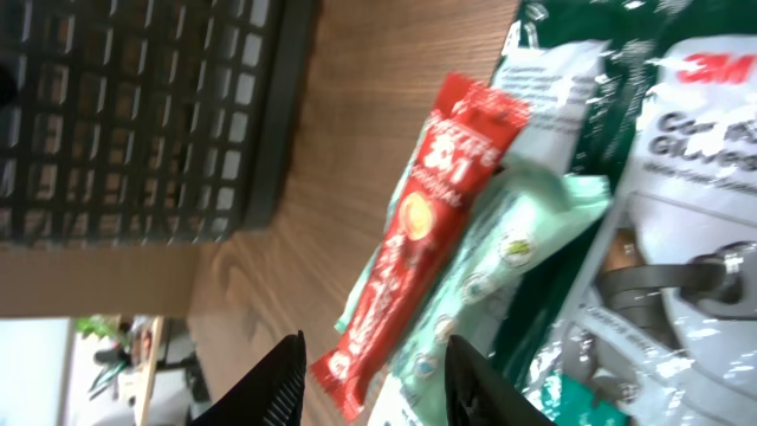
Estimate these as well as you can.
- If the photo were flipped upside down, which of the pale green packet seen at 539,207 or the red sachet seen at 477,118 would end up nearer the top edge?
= the pale green packet
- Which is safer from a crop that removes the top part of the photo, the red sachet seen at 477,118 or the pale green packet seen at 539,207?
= the pale green packet
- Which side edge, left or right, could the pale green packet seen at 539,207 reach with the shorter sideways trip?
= right
